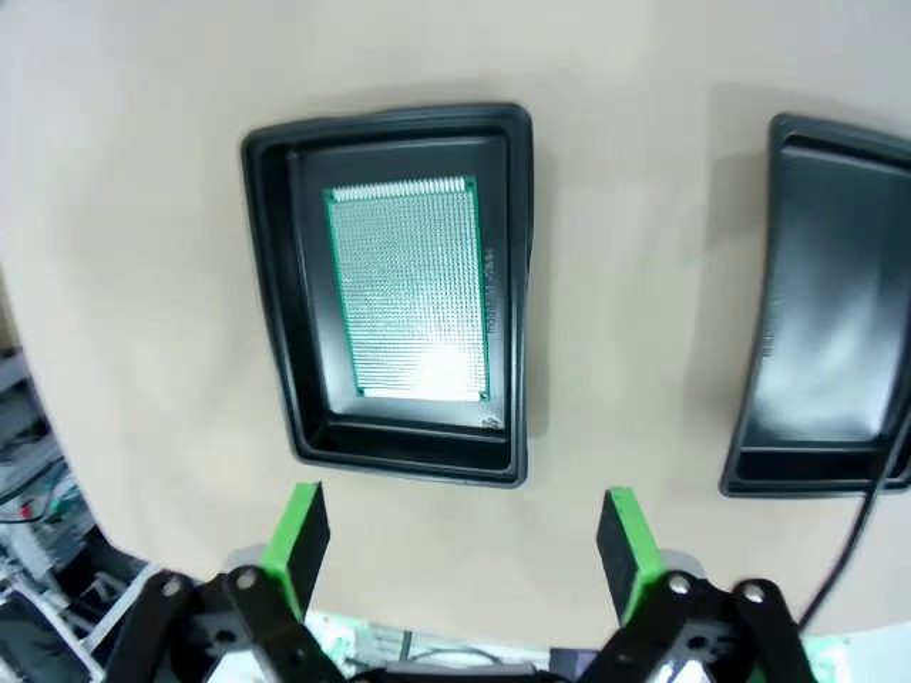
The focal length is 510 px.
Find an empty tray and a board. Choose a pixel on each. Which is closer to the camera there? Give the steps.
Empty tray: at (833, 305), depth ≈ 21.1 cm
Board: at (410, 292), depth ≈ 26.5 cm
Compare the depths: 21.1 < 26.5
Answer: empty tray
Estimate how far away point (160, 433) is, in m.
0.36
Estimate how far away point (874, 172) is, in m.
0.18
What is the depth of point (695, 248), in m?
0.22
